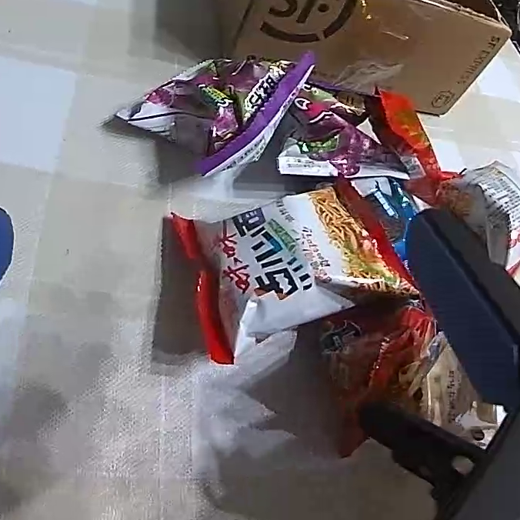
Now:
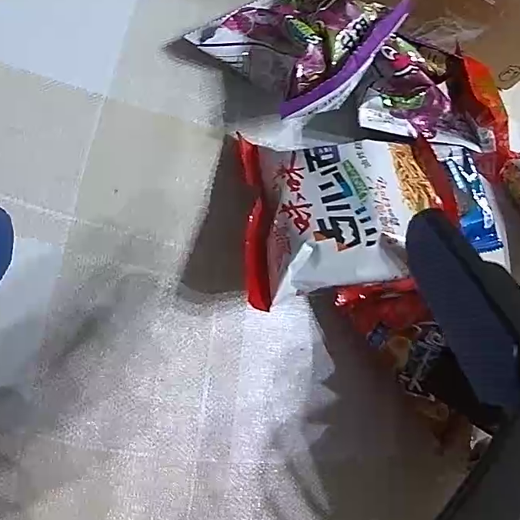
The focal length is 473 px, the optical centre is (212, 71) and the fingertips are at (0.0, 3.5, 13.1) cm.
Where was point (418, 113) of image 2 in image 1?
[338, 153]
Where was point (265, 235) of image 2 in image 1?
[214, 301]
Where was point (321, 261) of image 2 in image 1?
[267, 313]
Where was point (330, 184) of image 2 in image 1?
[261, 243]
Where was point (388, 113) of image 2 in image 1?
[308, 158]
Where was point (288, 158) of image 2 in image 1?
[220, 228]
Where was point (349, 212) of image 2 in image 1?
[282, 265]
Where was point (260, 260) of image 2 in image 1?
[215, 323]
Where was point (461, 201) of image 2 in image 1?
[392, 227]
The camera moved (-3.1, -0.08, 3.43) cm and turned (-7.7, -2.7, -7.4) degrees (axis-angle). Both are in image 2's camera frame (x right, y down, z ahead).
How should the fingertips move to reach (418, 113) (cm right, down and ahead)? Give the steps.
In image 1: (338, 153)
Lens distortion: too large to triangulate
Depth ≈ 25.1 cm
Right of the camera ≈ 11.8 cm
Down from the camera ≈ 2.4 cm
From the fingertips = (right, down, depth) - fingertips = (11.8, 2.4, 25.1) - (0.0, 3.5, 13.1) = (11.8, -1.1, 12.0) cm
Between the fingers? no
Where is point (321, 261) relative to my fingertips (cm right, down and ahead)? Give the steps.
In image 1: (267, 313)
Lens distortion: too large to triangulate
Depth ≈ 17.8 cm
Right of the camera ≈ 4.4 cm
Down from the camera ≈ 7.8 cm
From the fingertips = (right, down, depth) - fingertips = (4.4, 7.8, 17.8) - (0.0, 3.5, 13.1) = (4.4, 4.3, 4.7) cm
Between the fingers? no
